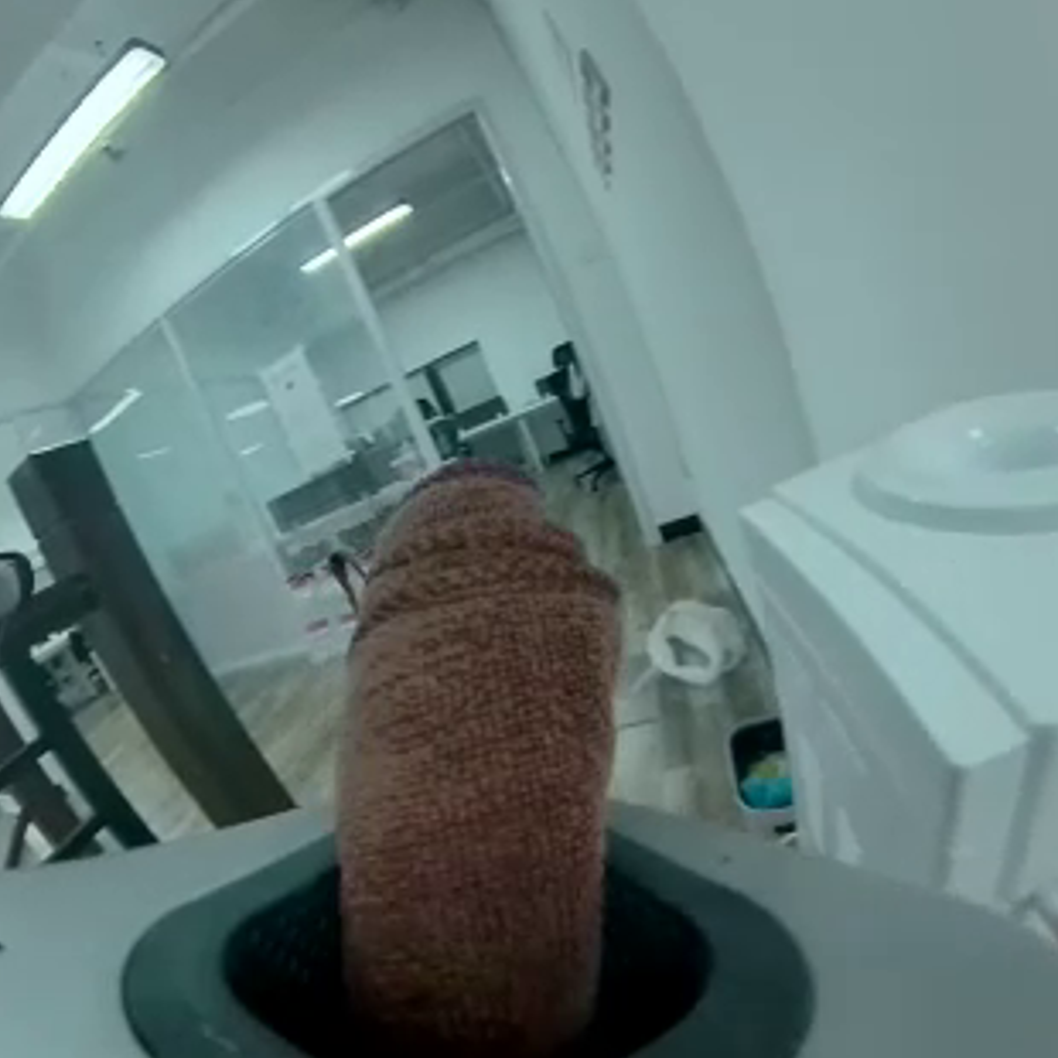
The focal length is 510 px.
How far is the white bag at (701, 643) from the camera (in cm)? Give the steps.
Real size: about 29.1 cm
Edges: (650, 643), (742, 643)
Size in pixels = 742 - 650 = 92 px
Distance from the camera = focal length * real size / size in pixels = 510 * 29.1 / 92 = 161.3 cm
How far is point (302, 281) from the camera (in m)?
2.52
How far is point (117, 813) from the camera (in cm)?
80.7
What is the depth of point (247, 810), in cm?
105.2
